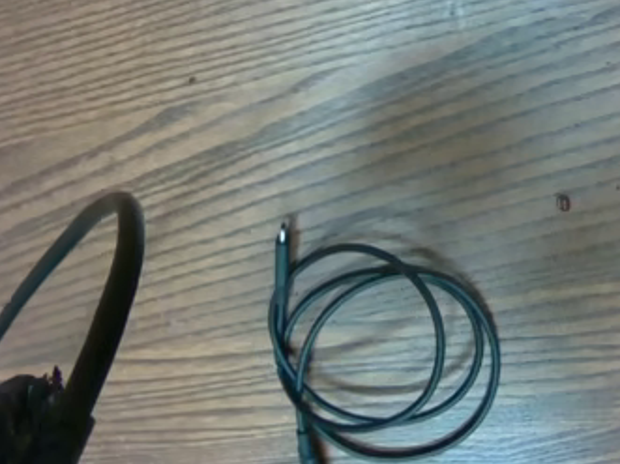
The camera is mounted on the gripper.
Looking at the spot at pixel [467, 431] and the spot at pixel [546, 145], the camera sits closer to the spot at pixel [546, 145].
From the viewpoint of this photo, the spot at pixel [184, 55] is 28.7 centimetres away.
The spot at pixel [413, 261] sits 28.5 centimetres from the camera.
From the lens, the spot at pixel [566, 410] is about 28.5 centimetres away.
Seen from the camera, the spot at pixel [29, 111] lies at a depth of 31.4 centimetres.
